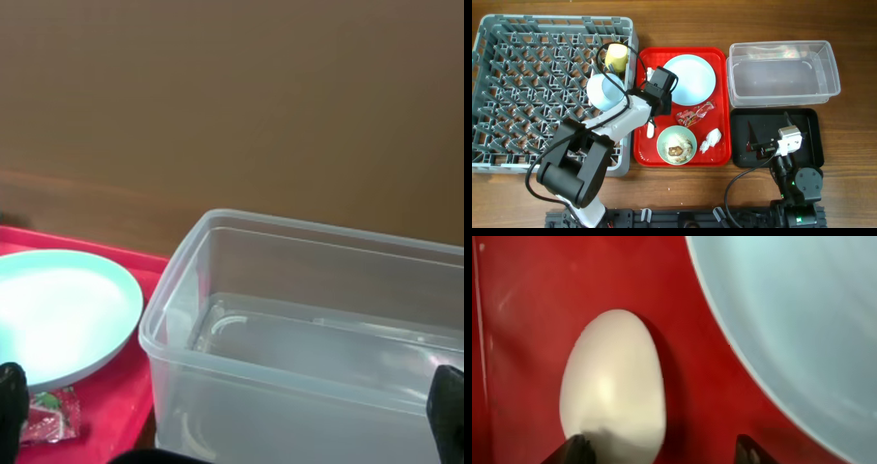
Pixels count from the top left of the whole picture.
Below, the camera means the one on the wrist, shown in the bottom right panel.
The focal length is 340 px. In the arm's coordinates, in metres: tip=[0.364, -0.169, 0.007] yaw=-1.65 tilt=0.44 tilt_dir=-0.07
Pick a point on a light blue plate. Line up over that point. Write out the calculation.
Light blue plate: pixel (850, 280)
Where the gripper would land: (660, 452)
Gap right in the image: about 0.058 m
Gap up in the image: about 0.050 m
Image right, in the arm's axes = (cos(yaw), sin(yaw)) = (cos(-1.65), sin(-1.65)) = (-0.079, -0.997)
Image up, in the arm's axes = (-sin(yaw), cos(yaw)) = (0.997, -0.079)
Move = gap right * image right + gap up * image up = 0.058 * (-0.079, -0.997) + 0.050 * (0.997, -0.079) = (0.045, -0.062) m
Goal = tip + move = (0.364, -0.169) + (0.045, -0.062) = (0.409, -0.231) m
Length of the move = sqrt(0.045^2 + (-0.062)^2) = 0.077 m
Lined up already (within 0.02 m)? 0.077 >= 0.02, so no
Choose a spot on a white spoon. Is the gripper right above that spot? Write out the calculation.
White spoon: pixel (614, 395)
Where the gripper would land: (660, 452)
Gap right in the image: about -0.013 m
Gap up in the image: about 0.017 m
Image right, in the arm's axes = (cos(yaw), sin(yaw)) = (cos(-1.65), sin(-1.65)) = (-0.079, -0.997)
Image up, in the arm's axes = (-sin(yaw), cos(yaw)) = (0.997, -0.079)
Move = gap right * image right + gap up * image up = -0.013 * (-0.079, -0.997) + 0.017 * (0.997, -0.079) = (0.018, 0.012) m
Goal = tip + move = (0.364, -0.169) + (0.018, 0.012) = (0.382, -0.157) m
Length of the move = sqrt(0.018^2 + 0.012^2) = 0.022 m
Lined up (within 0.02 m)? 0.022 >= 0.02, so no
